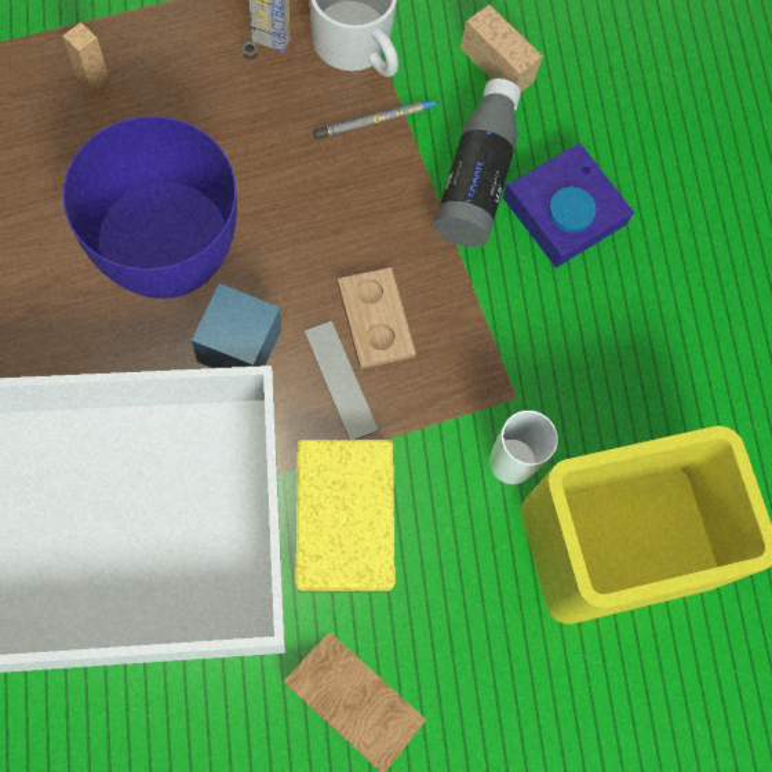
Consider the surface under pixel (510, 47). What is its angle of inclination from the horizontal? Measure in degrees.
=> 0
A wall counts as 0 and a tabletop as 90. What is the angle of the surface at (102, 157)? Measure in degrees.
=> 5
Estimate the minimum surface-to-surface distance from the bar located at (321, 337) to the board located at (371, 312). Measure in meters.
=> 0.006
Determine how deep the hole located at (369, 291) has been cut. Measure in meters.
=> 0.006
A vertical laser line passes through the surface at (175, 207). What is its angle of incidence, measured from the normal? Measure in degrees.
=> 0
